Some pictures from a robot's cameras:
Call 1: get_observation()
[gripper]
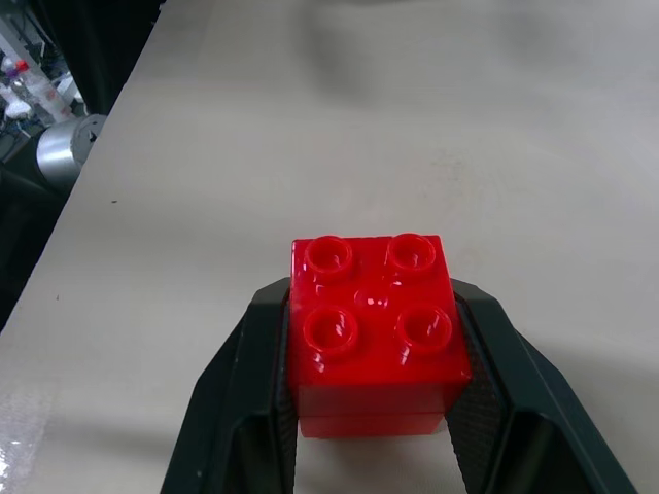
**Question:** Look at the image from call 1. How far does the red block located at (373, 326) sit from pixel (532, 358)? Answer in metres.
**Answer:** 0.026 metres

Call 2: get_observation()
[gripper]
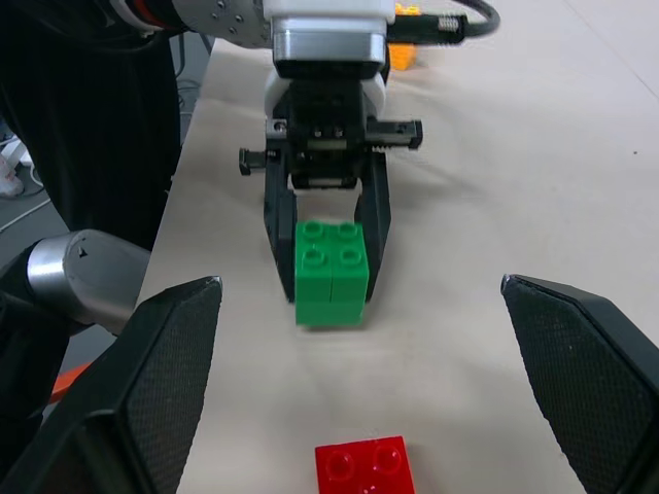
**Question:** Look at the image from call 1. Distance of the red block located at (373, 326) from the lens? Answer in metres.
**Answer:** 0.072 metres

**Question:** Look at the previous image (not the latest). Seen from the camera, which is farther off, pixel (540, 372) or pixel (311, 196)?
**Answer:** pixel (311, 196)

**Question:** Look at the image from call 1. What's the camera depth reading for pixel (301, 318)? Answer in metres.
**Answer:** 0.073 metres

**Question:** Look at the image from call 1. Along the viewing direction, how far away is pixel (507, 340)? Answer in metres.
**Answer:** 0.067 metres

